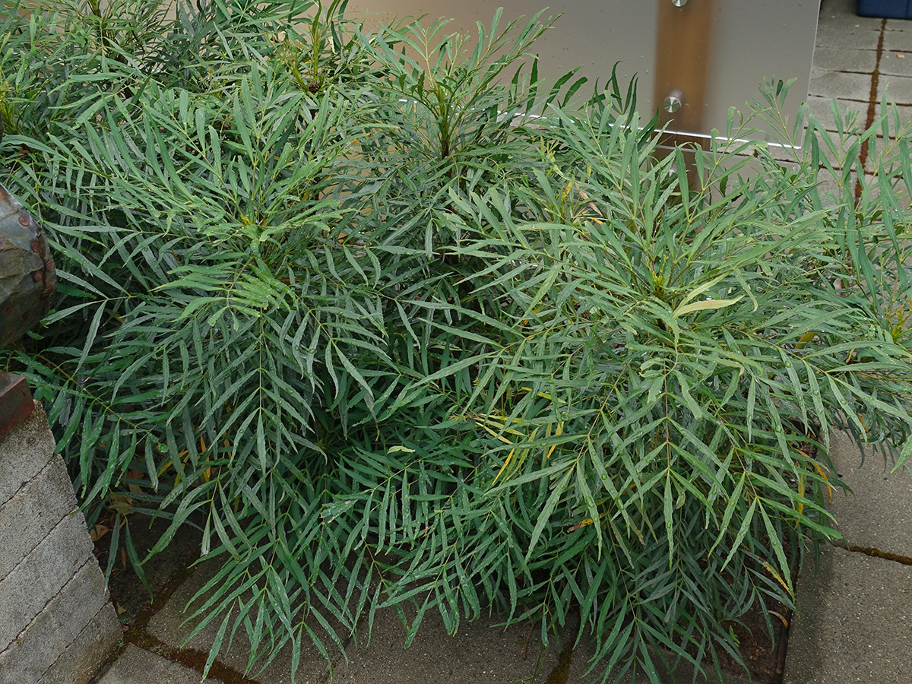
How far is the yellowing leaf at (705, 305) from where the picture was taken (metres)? 2.101 metres
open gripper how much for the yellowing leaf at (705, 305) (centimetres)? 1.7 centimetres
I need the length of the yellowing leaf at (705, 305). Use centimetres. 12.0 centimetres
